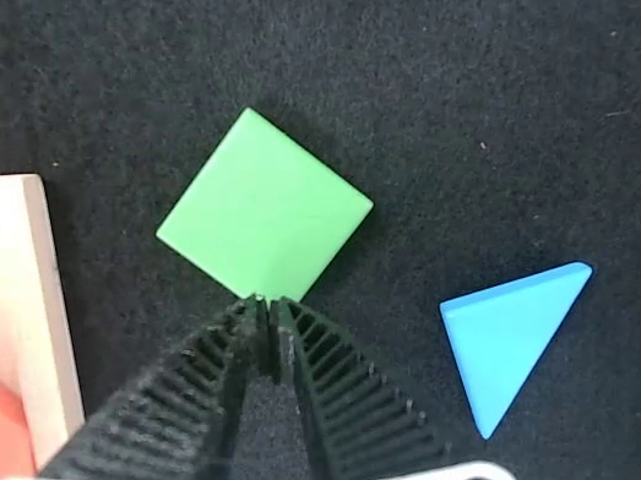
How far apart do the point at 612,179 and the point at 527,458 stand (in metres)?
0.072

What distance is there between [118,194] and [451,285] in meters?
0.083

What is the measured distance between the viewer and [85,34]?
125mm

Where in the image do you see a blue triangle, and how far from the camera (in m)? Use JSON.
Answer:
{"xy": [517, 321], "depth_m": 0.128}

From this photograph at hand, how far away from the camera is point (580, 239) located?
13.2cm

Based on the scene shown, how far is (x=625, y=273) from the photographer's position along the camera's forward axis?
0.439 ft

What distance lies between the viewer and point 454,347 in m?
0.131

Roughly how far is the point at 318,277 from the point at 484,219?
0.137 feet

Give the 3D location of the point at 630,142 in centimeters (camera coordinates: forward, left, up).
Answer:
(12.8, -7.0, 2.2)

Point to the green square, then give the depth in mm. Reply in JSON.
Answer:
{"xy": [266, 206], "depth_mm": 122}

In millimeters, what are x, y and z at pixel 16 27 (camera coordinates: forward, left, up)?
(125, 69, 48)

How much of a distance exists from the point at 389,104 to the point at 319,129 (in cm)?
1.7

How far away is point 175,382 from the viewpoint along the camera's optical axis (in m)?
0.096

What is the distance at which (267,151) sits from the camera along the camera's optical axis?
120 mm

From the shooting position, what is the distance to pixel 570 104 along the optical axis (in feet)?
0.416

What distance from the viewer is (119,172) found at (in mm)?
131
